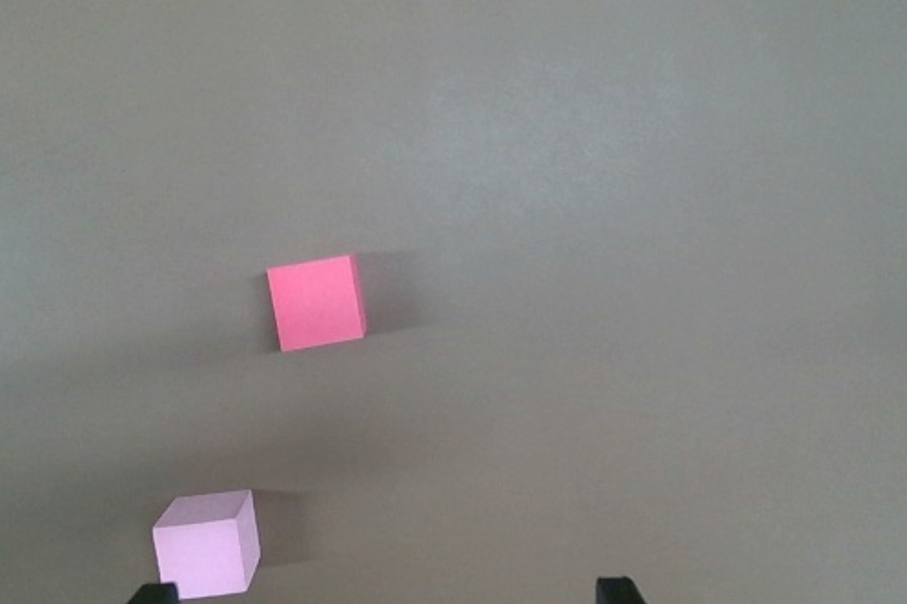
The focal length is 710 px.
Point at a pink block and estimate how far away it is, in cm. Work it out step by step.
Pixel: (204, 537)
Edge pixels: (201, 495), (212, 596)
Span in the image = √((212 - 201)² + (596 - 495)²) = 102 px
Physical span ≈ 7.9 cm
Distance from the camera = focal length · physical span / span in the image = 710 · 7.9 / 102 = 55.0 cm
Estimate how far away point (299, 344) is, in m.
0.50
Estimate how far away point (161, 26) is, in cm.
52.1
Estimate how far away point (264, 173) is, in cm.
54.1
